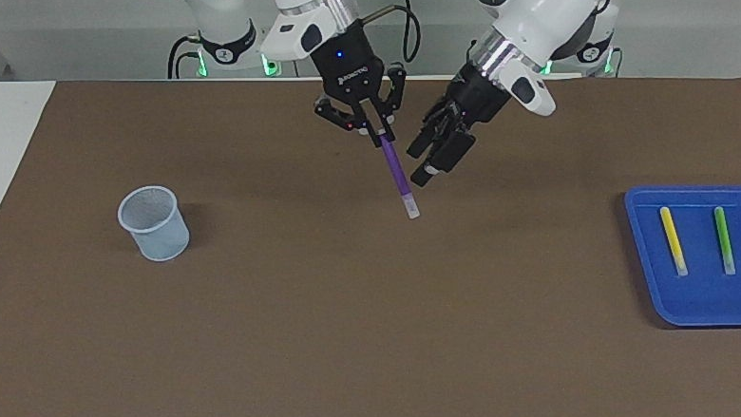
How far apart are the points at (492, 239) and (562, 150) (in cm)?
25.5
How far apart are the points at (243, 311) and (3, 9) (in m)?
1.49
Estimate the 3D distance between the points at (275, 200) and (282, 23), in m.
0.44
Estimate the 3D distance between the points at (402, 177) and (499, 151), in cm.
37.2
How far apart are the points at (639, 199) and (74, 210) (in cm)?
101.2
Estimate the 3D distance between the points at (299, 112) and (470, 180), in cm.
37.8
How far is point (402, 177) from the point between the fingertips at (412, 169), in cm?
1.9
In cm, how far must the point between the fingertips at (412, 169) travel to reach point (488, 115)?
13.6
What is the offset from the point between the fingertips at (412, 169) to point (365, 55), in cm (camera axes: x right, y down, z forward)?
-5.9, -13.7, -10.0
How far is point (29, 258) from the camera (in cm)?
97.7
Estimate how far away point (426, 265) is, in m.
0.99
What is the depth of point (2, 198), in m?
1.05
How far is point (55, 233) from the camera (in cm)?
101.3
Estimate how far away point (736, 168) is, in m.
1.12
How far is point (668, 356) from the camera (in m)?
0.90
